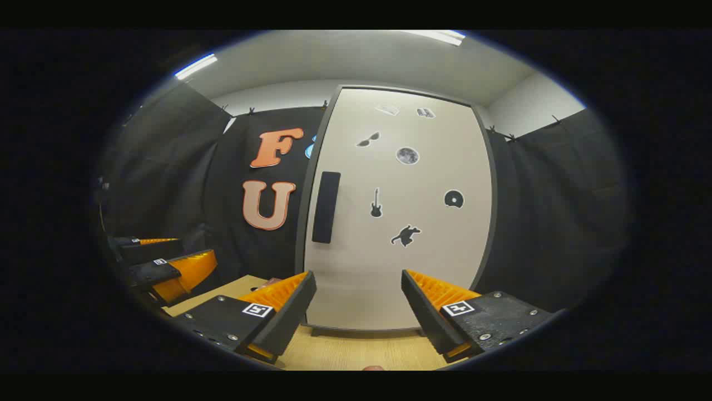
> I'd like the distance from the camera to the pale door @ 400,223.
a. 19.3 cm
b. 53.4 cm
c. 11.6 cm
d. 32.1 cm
d.
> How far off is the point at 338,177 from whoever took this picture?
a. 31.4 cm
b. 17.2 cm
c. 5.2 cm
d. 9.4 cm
a.
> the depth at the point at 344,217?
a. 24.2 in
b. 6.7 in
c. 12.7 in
c.
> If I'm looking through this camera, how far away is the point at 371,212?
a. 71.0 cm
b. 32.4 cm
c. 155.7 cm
b.
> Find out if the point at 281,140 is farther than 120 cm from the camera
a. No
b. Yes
a.
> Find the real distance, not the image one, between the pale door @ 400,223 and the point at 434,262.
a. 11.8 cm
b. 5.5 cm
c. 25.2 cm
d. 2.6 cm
a.
